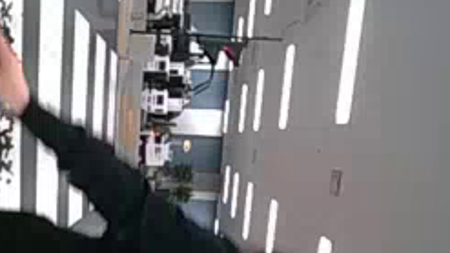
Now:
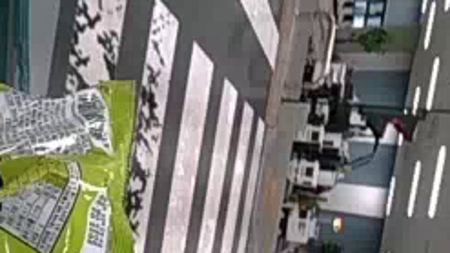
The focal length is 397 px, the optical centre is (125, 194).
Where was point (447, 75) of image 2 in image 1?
[261, 6]
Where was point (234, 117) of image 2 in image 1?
[88, 50]
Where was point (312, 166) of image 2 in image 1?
[162, 94]
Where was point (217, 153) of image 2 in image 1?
[77, 87]
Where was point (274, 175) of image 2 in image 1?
[129, 104]
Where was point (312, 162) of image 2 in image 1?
[161, 91]
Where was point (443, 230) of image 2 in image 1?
[265, 140]
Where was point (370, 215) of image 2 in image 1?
[212, 135]
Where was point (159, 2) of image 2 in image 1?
out of view
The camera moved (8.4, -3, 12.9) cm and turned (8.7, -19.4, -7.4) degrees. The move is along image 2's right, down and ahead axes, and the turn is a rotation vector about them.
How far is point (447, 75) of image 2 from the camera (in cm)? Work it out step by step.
Same point in image 1: (261, 6)
Lens distortion: small
With the camera's turn undone = (261, 6) rotated by (-8.7, 19.4, 7.4) degrees = (448, 76)
Shift in x = 448 - 447 = 1 px, too small to triangulate
Depth ~ 743.9 cm
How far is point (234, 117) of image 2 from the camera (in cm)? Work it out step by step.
Same point in image 1: (88, 50)
Lens distortion: small
With the camera's turn undone = (88, 50) rotated by (-8.7, 19.4, 7.4) degrees = (238, 117)
Shift in x = 238 - 234 = 4 px, too small to triangulate
Depth ~ 440.4 cm
